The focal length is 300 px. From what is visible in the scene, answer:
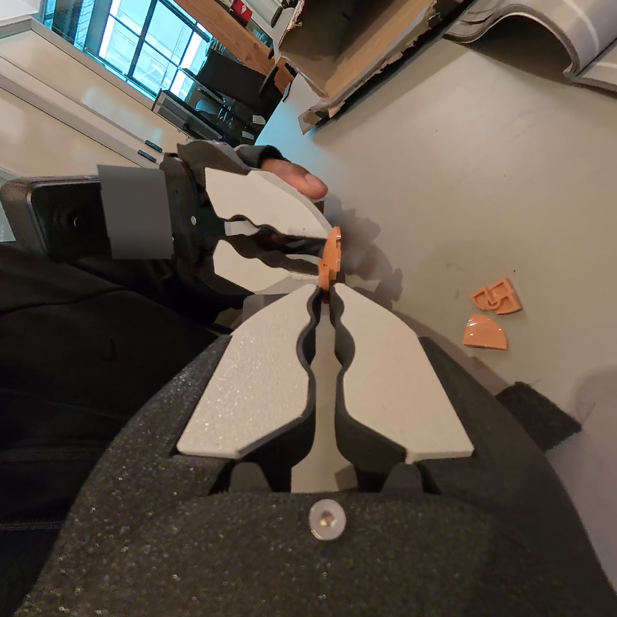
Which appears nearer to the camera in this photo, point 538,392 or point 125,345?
point 538,392

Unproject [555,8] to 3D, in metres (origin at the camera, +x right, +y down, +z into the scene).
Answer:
(0.098, -0.119, 0.116)

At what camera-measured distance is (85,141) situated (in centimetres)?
268.0

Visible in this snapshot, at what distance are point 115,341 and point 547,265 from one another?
1.034ft

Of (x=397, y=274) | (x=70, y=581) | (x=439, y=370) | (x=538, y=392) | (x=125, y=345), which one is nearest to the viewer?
(x=70, y=581)

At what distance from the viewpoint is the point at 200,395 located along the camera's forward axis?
0.252 ft

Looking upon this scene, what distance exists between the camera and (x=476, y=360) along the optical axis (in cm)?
12.7

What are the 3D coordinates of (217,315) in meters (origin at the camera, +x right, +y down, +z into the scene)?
(-0.121, 0.010, 0.420)

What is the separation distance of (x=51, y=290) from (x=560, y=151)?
0.380 metres

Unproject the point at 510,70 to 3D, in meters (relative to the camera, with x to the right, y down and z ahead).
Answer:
(0.116, -0.137, 0.169)

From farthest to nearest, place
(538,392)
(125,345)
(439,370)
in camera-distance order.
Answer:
(125,345)
(538,392)
(439,370)

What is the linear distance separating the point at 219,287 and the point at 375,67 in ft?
0.807

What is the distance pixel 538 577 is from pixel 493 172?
169 millimetres

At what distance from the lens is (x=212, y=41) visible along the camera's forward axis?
423.7 cm

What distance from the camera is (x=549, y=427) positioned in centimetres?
9.9

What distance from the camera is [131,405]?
0.808ft

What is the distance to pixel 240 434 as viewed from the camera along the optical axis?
67mm

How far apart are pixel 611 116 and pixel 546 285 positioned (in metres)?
0.075

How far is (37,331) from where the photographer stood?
255mm

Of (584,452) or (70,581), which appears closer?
(70,581)

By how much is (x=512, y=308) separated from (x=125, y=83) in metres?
4.639

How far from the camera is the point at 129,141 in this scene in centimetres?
287.6

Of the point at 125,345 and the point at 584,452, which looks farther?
the point at 125,345
